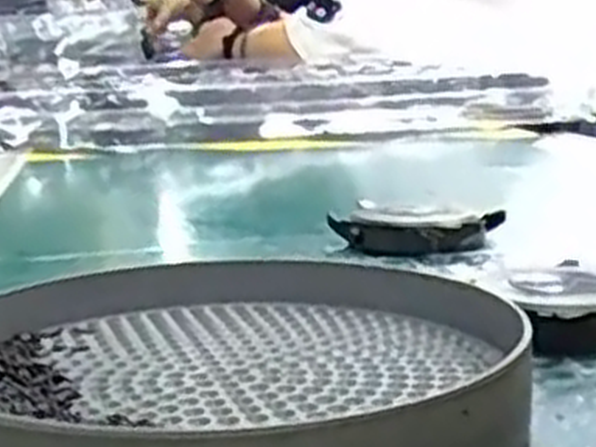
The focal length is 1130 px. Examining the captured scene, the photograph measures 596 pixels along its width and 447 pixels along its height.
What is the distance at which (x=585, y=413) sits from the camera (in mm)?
216

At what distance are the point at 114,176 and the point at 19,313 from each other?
1.403ft

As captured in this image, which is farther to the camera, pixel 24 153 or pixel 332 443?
pixel 24 153

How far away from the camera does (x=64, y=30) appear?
42.48 inches

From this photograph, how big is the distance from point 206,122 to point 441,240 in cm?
36.2

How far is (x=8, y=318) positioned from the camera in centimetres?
24.3

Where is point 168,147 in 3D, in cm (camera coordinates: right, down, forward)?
(-8.0, -4.7, 69.5)

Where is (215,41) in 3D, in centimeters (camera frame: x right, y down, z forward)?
(-10.1, -22.3, 138.5)

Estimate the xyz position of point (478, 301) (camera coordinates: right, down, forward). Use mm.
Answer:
(37, 16, 235)

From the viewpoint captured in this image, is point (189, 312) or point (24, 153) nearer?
point (189, 312)

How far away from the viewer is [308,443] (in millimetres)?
159

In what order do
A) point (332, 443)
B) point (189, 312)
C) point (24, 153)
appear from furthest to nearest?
point (24, 153), point (189, 312), point (332, 443)

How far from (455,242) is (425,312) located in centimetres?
11.2

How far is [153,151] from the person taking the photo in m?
0.688

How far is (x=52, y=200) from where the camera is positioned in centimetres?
66.1

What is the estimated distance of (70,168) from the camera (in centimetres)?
64.4

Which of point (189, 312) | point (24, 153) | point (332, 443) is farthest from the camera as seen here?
point (24, 153)

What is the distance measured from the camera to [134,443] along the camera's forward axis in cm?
15.7

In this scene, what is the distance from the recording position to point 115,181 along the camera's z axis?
2.196 ft

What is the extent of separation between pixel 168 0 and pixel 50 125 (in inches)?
63.22

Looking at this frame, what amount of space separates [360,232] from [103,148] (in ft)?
1.181
